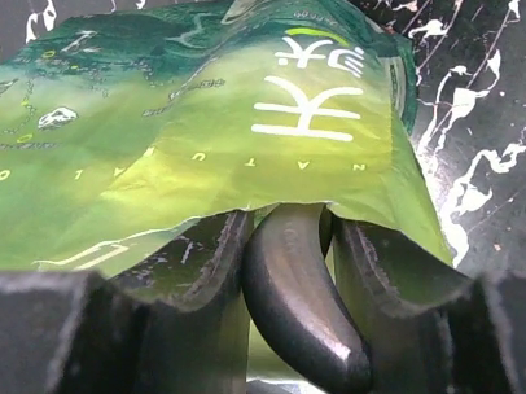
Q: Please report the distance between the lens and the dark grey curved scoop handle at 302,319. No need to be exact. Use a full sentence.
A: From the lens, the dark grey curved scoop handle at 302,319 is about 9 centimetres away.
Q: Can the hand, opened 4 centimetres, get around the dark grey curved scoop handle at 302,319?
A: Yes
